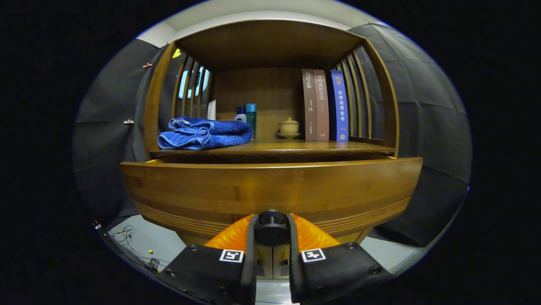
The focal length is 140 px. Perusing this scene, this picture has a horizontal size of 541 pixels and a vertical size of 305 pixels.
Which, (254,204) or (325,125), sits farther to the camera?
(325,125)

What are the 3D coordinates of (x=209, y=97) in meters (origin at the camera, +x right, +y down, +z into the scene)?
(-0.270, -0.292, 0.484)

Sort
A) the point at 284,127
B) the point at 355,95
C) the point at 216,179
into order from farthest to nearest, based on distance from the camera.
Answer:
the point at 284,127
the point at 355,95
the point at 216,179

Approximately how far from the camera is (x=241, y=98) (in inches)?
20.08

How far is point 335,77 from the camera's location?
12.99 inches

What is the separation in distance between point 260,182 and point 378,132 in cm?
89.8

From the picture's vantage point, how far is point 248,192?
14.0 centimetres

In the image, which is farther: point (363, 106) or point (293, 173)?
point (363, 106)

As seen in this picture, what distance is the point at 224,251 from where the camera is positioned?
62 mm

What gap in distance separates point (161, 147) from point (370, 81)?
1.173 metres

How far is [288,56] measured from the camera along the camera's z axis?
1.254ft

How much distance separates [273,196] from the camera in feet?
0.464

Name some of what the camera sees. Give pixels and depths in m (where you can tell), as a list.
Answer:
- folded blue towel [205, 134]
- countertop [296, 148]: 0.225 m
- round dark knob [271, 228]: 0.104 m

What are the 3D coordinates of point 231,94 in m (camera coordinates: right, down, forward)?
(-0.176, -0.302, 0.503)

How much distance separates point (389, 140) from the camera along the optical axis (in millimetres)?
223

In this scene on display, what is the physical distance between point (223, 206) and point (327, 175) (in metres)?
0.121

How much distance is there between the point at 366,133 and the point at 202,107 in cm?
56.2

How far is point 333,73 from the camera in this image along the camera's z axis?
1.075 ft
